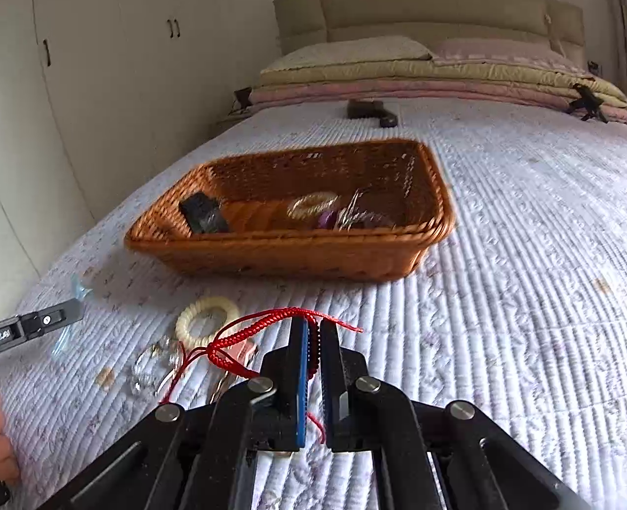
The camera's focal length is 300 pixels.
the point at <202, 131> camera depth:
1673 millimeters
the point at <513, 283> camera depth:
208 millimeters
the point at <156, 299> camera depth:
263 millimeters
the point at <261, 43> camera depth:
1598 millimeters
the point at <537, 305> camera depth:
184 millimeters
